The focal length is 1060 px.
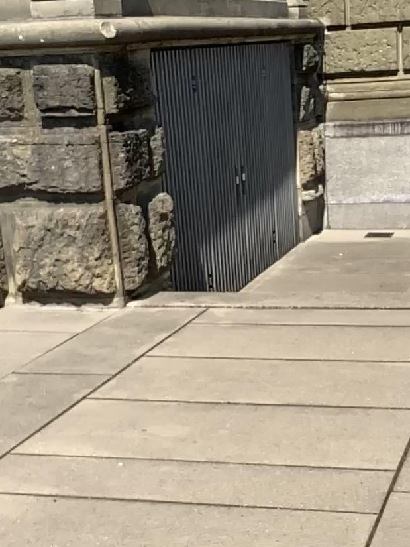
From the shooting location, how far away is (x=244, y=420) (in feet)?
15.3

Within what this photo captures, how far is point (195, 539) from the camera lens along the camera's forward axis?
3472 mm

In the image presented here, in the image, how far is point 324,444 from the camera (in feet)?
13.9

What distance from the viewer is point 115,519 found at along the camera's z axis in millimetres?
3691
